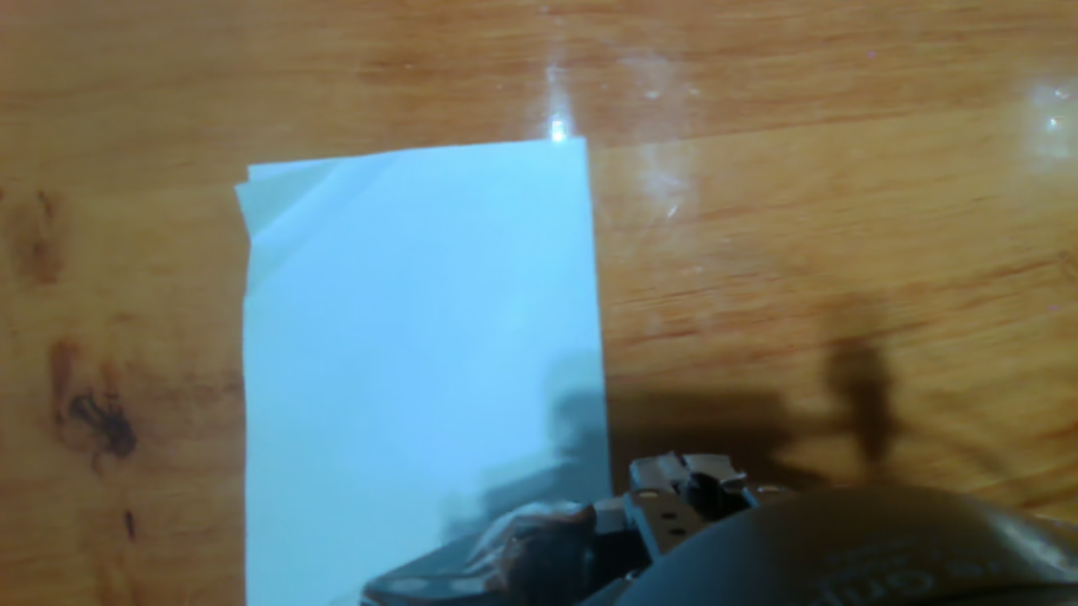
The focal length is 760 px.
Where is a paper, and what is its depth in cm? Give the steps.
Pixel: (425, 350)
Edge pixels: (246, 385), (600, 360)
Apparent size = sqrt((600 - 246)**2 + (385 - 360)**2) = 355 px
Physical size ~ 15.5 cm
Depth = focal length * physical size / apparent size = 760 * 15.5 / 355 = 33.2 cm
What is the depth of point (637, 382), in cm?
32.8
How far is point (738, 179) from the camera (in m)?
0.33
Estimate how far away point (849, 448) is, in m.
0.33
